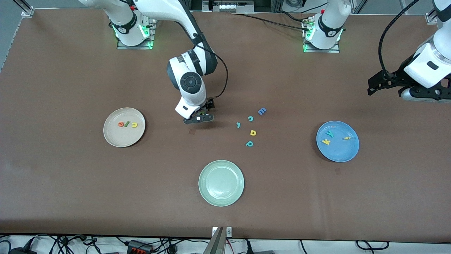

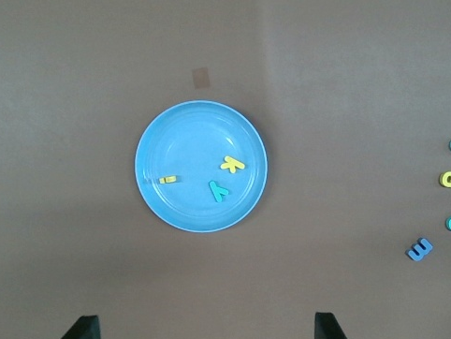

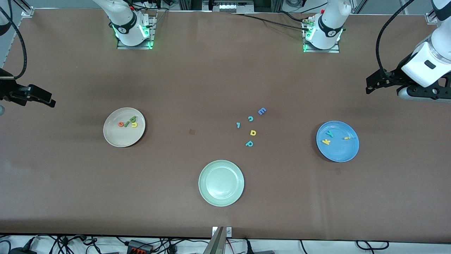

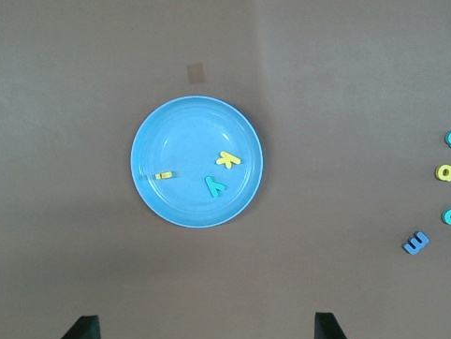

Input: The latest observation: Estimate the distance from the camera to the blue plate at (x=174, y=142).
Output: About 55.8 centimetres.
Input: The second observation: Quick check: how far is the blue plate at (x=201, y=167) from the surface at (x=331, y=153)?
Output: About 20.3 centimetres.
